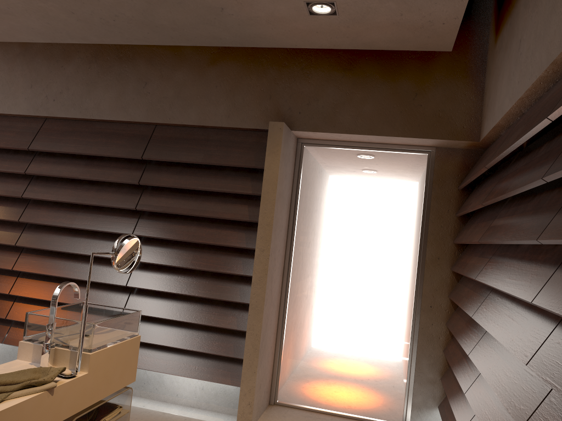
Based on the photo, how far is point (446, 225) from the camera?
3.42 meters

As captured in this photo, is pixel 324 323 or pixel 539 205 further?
pixel 324 323

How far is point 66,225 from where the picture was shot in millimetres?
3697

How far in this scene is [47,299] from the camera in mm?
3687

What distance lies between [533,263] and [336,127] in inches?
74.6

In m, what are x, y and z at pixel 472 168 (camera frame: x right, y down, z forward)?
(1.34, -0.29, 3.41)

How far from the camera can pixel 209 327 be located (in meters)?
3.49

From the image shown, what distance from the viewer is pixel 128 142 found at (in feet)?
12.1

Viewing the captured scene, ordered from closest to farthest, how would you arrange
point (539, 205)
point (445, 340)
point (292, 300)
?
point (539, 205)
point (445, 340)
point (292, 300)

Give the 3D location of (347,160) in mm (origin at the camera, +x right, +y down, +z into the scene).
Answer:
(497, -370, 3627)

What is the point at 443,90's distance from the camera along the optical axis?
10.6 ft

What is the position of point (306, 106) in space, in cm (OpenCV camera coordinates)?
(18, -74, 344)

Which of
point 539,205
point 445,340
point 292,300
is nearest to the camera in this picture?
point 539,205

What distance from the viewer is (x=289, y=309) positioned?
3647 millimetres

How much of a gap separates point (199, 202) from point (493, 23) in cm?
229

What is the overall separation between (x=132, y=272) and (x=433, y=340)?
2.22 m

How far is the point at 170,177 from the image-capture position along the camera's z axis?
3574mm

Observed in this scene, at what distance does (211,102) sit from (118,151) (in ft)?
2.59

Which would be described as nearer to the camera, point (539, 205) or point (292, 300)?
point (539, 205)

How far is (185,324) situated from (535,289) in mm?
2565

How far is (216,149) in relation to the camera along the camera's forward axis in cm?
354

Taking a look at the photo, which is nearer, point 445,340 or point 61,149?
point 445,340

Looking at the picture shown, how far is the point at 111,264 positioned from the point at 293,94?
1.86 m
